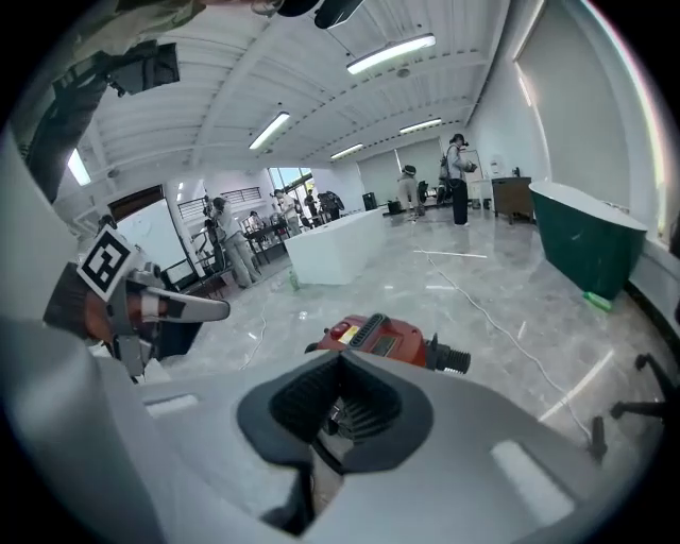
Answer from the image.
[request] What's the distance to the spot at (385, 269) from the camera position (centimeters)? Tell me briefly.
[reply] The camera sees the spot at (385, 269) at a depth of 170.7 cm.
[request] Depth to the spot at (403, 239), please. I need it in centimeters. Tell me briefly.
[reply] Seen from the camera, the spot at (403, 239) lies at a depth of 255.8 cm.
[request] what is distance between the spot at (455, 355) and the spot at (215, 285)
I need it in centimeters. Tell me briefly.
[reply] The real-world distance between the spot at (455, 355) and the spot at (215, 285) is approximately 401.4 cm.
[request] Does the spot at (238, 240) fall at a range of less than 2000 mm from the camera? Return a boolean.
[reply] false
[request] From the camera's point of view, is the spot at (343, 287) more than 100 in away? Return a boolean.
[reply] false
